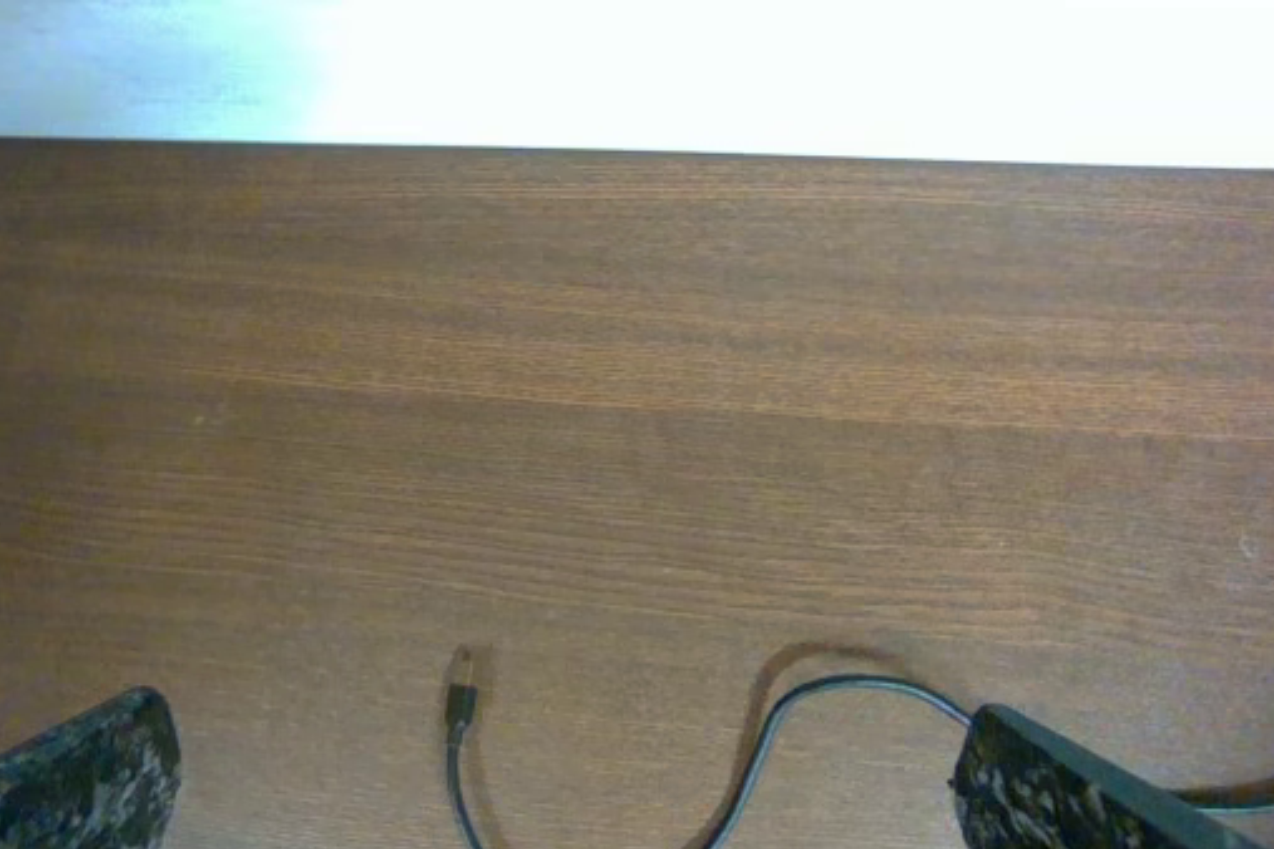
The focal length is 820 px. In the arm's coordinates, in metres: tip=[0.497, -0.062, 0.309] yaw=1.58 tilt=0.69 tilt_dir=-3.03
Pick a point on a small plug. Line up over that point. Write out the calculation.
Small plug: at (463, 692)
Spot straight below the gripper: (635, 667)
Error right in the picture ≈ -0.085 m
Error up in the picture ≈ -0.012 m
Picture right, in the arm's axes = (cos(yaw), sin(yaw)) = (cos(1.58), sin(1.58)) = (-0.009, 1.000)
Picture up, in the arm's axes = (-sin(yaw), cos(yaw)) = (-1.000, -0.009)
Move = error right * picture right + error up * picture up = -0.085 * (-0.009, 1.000) + (-0.012) * (-1.000, -0.009) = (0.013, -0.085) m
New position = tip + move = (0.497, -0.062) + (0.013, -0.085) = (0.510, -0.147) m
Length of the move = sqrt(0.013^2 + (-0.085)^2) = 0.086 m
Already lined up (within 0.02 m)? 0.086 >= 0.02, so no
